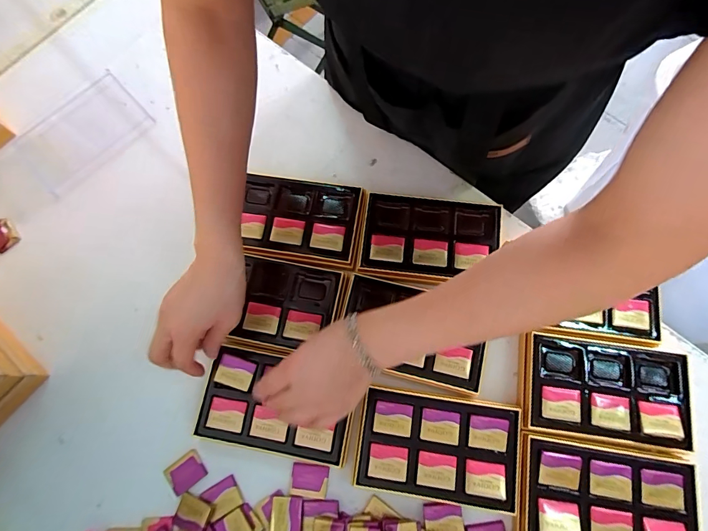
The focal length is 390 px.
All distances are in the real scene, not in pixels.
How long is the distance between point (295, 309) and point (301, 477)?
0.18 m

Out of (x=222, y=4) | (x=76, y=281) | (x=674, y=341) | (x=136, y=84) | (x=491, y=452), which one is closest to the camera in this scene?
(x=222, y=4)

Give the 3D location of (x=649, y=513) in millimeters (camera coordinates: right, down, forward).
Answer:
(292, 245, 383)

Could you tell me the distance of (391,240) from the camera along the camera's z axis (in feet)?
1.53

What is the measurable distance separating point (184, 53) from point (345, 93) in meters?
0.25

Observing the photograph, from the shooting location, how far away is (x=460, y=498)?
391 mm

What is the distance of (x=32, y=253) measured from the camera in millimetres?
516

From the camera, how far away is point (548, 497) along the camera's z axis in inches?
15.59

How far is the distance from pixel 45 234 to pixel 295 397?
43.8 centimetres

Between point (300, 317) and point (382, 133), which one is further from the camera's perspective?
point (382, 133)

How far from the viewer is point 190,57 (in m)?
0.32

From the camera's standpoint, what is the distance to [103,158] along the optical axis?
0.55 m

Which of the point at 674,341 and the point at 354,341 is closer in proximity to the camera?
the point at 354,341

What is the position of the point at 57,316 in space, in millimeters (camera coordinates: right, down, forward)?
(-380, 66, 498)

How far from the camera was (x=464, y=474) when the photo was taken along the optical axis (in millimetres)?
396

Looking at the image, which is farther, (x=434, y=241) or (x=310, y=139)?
(x=310, y=139)

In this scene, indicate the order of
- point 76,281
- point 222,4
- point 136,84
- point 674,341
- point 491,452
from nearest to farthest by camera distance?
point 222,4 < point 491,452 < point 674,341 < point 76,281 < point 136,84

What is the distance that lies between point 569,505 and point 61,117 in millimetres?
802

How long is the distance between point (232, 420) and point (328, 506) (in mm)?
137

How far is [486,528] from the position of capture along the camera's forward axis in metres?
0.41

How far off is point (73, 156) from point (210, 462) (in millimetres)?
458

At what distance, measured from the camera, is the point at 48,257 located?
20.31 inches

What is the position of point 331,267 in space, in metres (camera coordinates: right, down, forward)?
(-0.027, 0.003, 0.462)
